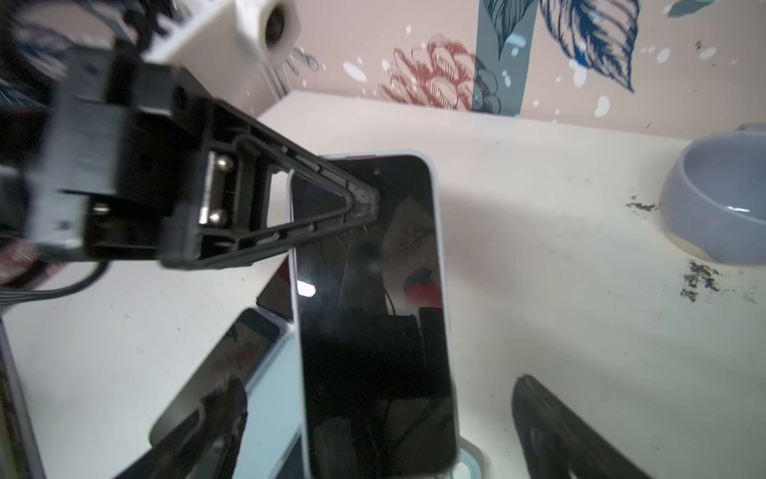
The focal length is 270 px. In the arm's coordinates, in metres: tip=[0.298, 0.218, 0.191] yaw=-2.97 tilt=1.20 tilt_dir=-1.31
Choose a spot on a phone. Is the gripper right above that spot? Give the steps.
Phone: pixel (368, 275)
Where the gripper would land: (398, 414)
Error right in the picture ~ -0.007 m
Error up in the picture ~ 0.049 m
Picture right, in the arm's axes = (cos(yaw), sin(yaw)) = (cos(-2.97), sin(-2.97)) = (-0.985, -0.171)
Picture up, in the arm's axes = (-sin(yaw), cos(yaw)) = (0.171, -0.985)
Move = error right * picture right + error up * picture up = -0.007 * (-0.985, -0.171) + 0.049 * (0.171, -0.985) = (0.015, -0.047) m
Goal = tip + move = (0.298, 0.218) + (0.015, -0.047) = (0.313, 0.171) m
Distance to move = sqrt(0.015**2 + (-0.047)**2) = 0.049 m
Lined up (within 0.02 m)? 0.049 >= 0.02, so no
